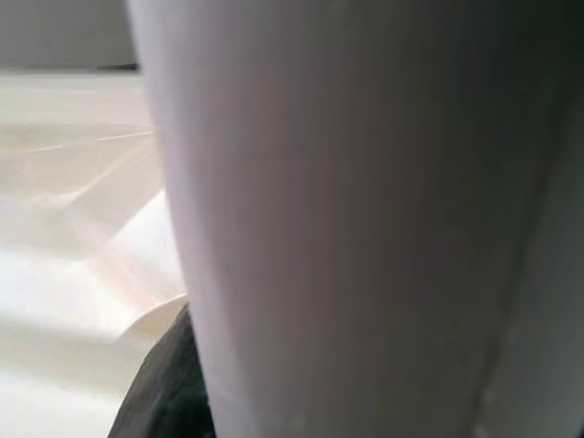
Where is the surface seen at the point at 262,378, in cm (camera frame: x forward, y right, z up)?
(6.1, -0.4, -2.2)

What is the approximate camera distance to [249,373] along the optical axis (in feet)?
0.203

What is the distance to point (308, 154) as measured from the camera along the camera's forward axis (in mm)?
49

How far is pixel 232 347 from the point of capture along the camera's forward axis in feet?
0.206

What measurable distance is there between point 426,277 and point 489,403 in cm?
2.2

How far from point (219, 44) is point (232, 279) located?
0.030 meters

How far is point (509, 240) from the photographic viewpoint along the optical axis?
0.048 meters

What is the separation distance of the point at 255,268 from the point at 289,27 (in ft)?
0.096

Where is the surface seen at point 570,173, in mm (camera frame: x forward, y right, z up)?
(47, 30, 5)

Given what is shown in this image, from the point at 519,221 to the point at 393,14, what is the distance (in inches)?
1.02

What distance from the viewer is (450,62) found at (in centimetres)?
4.2

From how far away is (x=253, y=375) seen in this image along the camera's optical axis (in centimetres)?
6.1

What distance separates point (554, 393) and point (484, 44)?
0.156 ft

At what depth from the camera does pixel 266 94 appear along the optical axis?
50mm

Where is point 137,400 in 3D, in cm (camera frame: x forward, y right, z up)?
(6.1, -2.2, -2.5)

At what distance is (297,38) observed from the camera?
0.046 meters

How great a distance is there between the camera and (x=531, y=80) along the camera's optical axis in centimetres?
4.3
